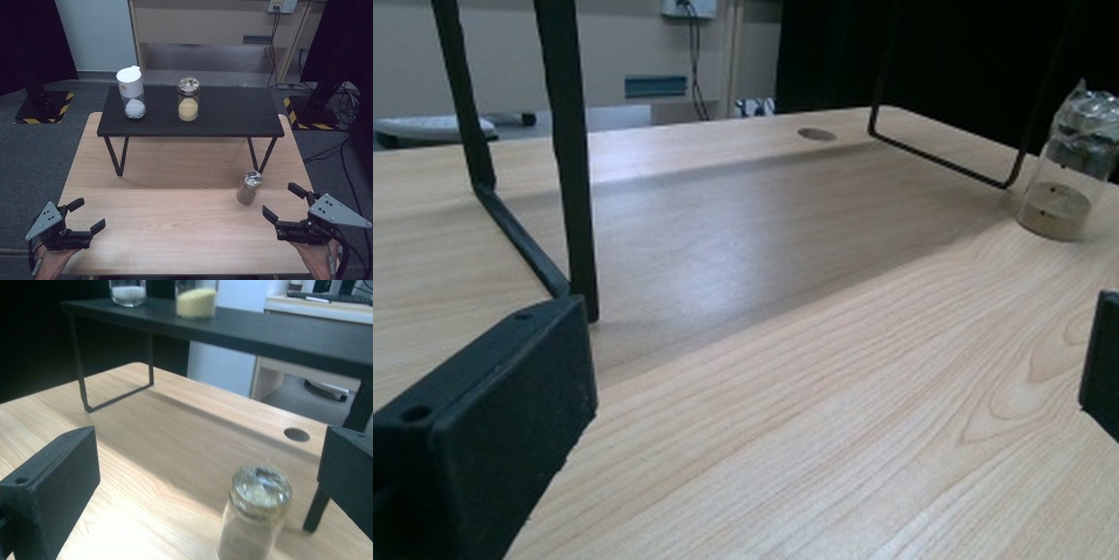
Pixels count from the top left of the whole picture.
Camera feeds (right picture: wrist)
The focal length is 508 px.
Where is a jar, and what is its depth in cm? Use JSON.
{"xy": [1083, 150], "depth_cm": 47.2}
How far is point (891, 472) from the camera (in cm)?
22.2
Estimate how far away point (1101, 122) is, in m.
0.46
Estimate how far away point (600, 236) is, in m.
0.38
